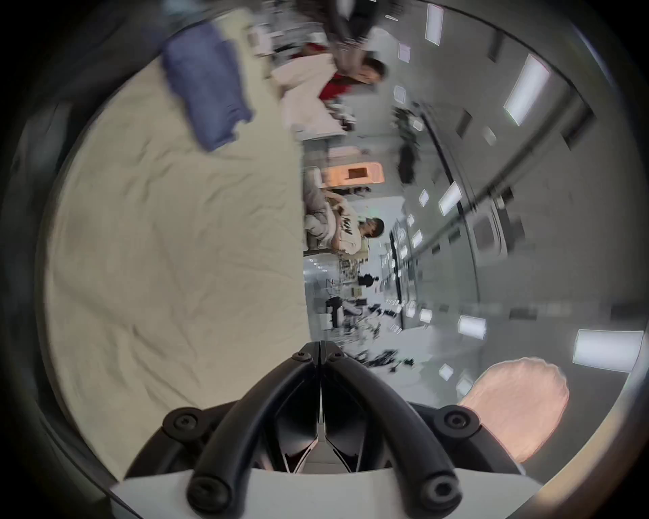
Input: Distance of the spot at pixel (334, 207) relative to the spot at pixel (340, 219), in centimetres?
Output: roughly 15.8 centimetres
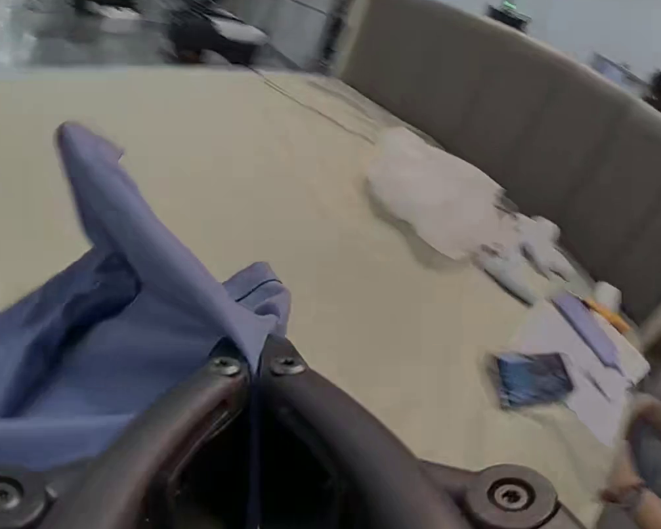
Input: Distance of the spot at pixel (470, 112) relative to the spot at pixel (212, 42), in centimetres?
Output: roughly 198.8 centimetres
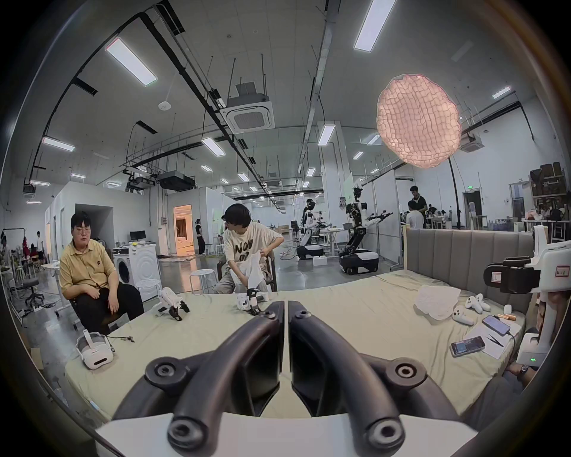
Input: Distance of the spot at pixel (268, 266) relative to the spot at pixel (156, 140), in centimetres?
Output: roughly 754.0 centimetres
